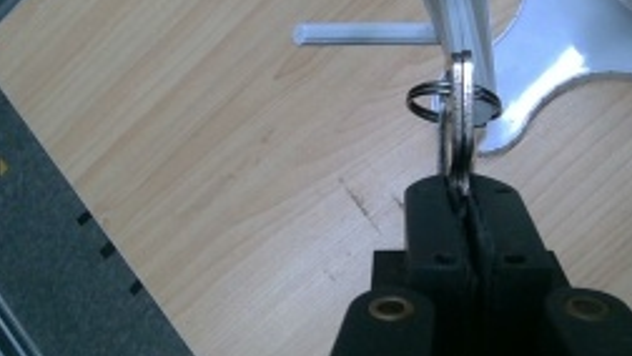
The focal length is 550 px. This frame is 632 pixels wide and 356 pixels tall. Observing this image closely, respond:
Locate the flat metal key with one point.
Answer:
[455,136]

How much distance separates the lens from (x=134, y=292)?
3.612 ft

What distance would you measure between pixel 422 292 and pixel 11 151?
4.290ft

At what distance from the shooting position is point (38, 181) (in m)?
1.194

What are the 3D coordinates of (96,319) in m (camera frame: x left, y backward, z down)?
(0.418, -1.126, 0.276)

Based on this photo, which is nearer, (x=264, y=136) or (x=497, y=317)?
(x=497, y=317)

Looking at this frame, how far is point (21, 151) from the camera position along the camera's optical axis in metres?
1.214

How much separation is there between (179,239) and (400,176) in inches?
6.08

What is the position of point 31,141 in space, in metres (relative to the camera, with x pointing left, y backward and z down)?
(0.568, -1.207, -0.073)

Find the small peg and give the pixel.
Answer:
(465, 23)

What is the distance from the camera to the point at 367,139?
1.120ft

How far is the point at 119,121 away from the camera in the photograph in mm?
402

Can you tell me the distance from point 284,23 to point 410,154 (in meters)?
0.121

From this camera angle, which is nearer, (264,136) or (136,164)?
(264,136)

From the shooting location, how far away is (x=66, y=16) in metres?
0.423

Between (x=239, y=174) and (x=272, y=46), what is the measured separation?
0.087 metres

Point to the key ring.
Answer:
(452, 104)

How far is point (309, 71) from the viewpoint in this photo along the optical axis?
0.358 metres

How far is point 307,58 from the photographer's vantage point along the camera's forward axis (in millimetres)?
359

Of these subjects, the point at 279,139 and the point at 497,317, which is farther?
the point at 279,139
